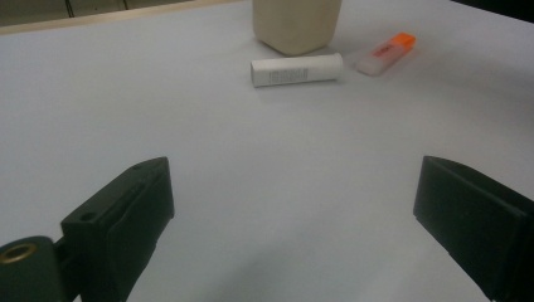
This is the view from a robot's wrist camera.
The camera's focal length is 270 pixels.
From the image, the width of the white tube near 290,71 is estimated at 2 cm.
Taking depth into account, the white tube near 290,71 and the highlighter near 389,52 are 13 cm apart.
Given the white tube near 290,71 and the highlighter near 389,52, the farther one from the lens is the highlighter.
